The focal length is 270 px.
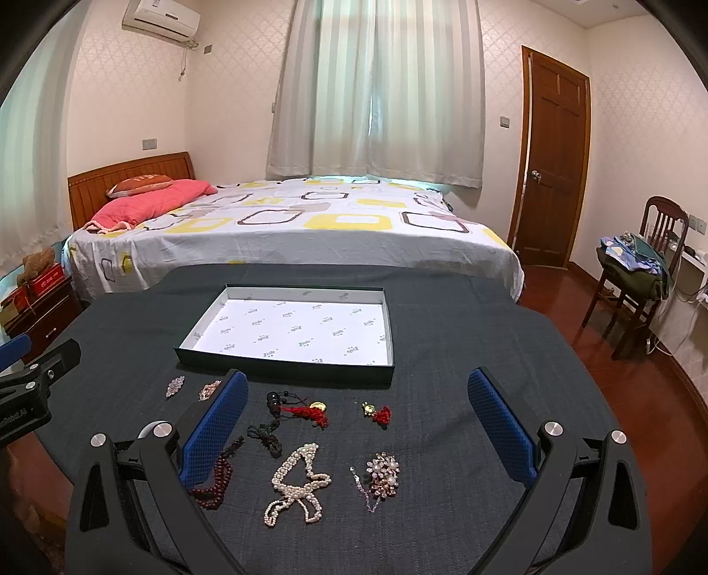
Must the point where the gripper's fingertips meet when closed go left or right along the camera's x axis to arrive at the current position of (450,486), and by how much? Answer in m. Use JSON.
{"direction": "right", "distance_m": 0.094}

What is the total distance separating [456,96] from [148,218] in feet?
7.094

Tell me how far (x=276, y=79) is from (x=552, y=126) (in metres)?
2.314

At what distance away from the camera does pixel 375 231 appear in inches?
27.71

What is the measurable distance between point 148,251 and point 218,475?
89.8cm

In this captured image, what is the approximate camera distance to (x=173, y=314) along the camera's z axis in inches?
18.53

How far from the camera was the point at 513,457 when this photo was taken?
0.212ft

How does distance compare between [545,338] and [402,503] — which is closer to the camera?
[402,503]

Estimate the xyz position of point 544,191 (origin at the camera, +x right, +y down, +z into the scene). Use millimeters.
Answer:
(1603, -905, 1802)

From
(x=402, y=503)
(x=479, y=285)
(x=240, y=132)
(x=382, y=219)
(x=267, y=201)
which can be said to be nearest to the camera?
(x=402, y=503)

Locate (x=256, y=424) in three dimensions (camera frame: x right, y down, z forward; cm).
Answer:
(-12.1, 15.4, 28.3)

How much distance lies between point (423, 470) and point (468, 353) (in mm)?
220

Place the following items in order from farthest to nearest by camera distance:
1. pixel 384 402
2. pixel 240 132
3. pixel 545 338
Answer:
pixel 240 132 > pixel 545 338 > pixel 384 402

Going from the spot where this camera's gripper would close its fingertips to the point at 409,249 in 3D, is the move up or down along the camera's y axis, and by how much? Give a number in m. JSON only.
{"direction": "up", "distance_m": 0.162}

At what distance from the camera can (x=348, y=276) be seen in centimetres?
65.9

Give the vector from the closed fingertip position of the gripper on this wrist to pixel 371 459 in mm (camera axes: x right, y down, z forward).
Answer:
(13, 138, 124)

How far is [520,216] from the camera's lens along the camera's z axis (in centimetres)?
194.8

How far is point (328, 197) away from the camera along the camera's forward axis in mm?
1218

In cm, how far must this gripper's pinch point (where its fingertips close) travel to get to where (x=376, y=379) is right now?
23.2

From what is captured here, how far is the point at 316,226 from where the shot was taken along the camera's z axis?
75.0 cm

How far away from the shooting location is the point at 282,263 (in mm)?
734

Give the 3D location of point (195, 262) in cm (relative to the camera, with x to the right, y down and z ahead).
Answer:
(-51.9, -11.0, 75.2)

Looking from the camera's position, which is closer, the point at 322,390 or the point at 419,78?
the point at 322,390

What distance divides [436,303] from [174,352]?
516mm

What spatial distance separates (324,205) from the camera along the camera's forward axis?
1050 millimetres

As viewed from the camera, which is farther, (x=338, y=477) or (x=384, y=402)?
(x=384, y=402)

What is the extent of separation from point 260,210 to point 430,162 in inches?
53.35
